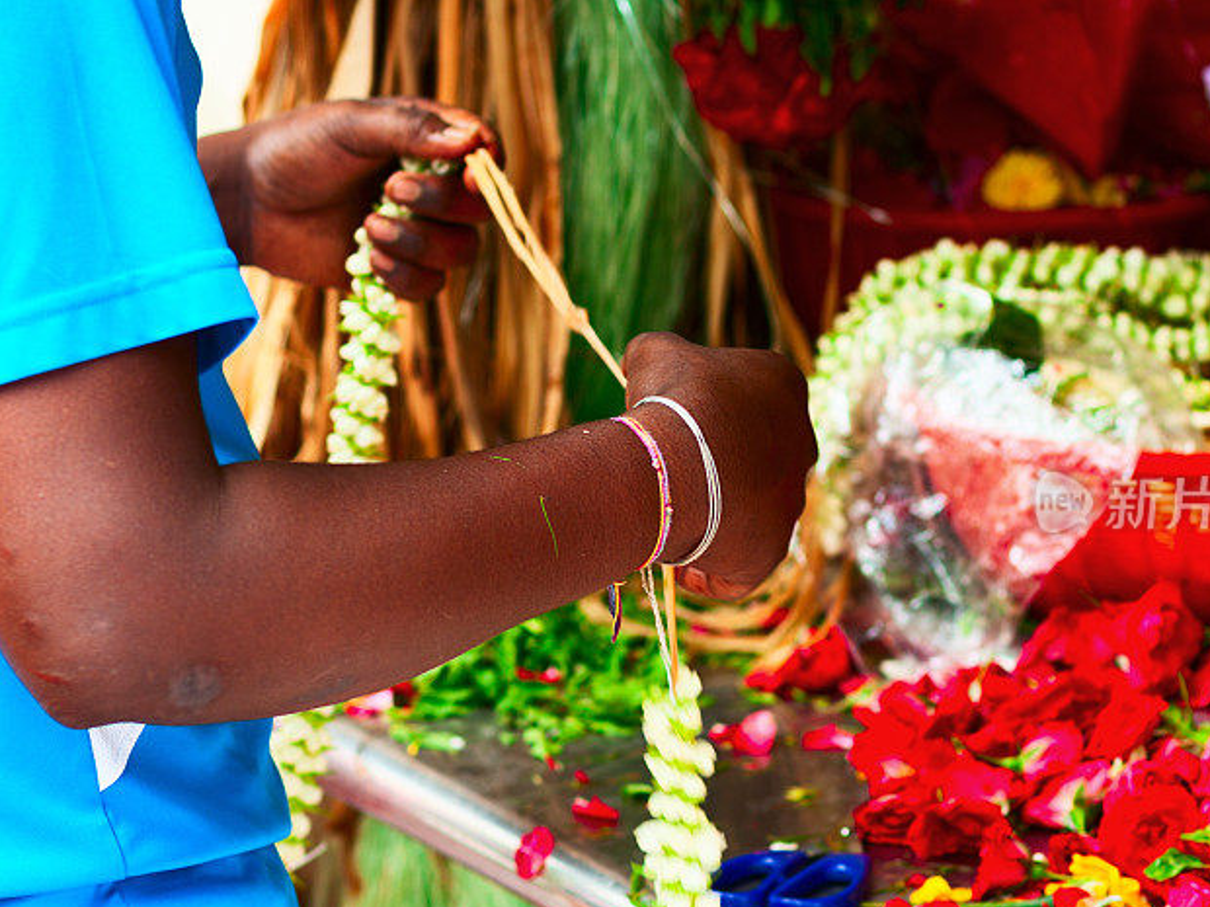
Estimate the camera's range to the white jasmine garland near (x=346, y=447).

Somewhere near 1.57 metres.

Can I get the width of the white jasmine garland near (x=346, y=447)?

Roughly 0.03 metres.

